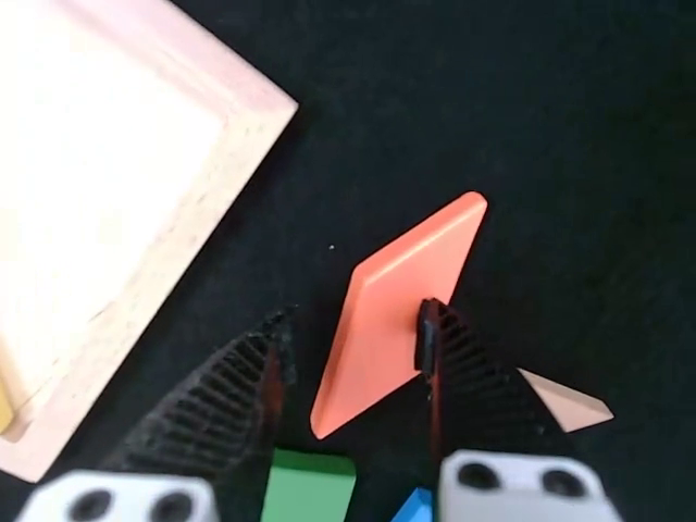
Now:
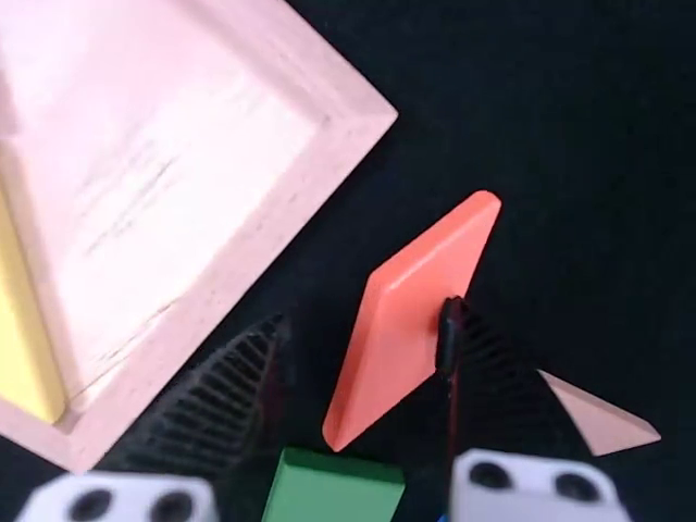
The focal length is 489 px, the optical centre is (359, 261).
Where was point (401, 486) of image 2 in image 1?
[353, 478]
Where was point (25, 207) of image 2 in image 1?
out of view
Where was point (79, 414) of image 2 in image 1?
[27, 423]
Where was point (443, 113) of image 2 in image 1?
[345, 101]
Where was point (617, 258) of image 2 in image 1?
[546, 235]
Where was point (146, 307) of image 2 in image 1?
[77, 315]
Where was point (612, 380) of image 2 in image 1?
[558, 358]
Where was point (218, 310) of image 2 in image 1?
[144, 314]
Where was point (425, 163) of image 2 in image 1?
[335, 153]
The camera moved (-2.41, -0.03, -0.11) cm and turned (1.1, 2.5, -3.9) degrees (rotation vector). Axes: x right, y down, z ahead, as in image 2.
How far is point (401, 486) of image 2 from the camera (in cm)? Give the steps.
In image 1: (353, 478)
Lens distortion: small
Corrected for the turn = (353, 478) rotated by (-1.1, -2.5, 3.9) degrees = (316, 488)
Shift in x = 316 - 401 = -85 px
Pixels from centre = 316 - 359 = -43 px
Depth = (focal length * move right - pixels from centre * move ahead) / shift = (489 * (-2.41) - (-43) * (-0.11)) / (-85) = (-1178.49 - 4.73) / (-85) = -1183.22 / (-85) = 13.9 cm
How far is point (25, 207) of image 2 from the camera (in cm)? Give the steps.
In image 1: out of view, so can't triangulate
Depth by eye: about 11.0 cm
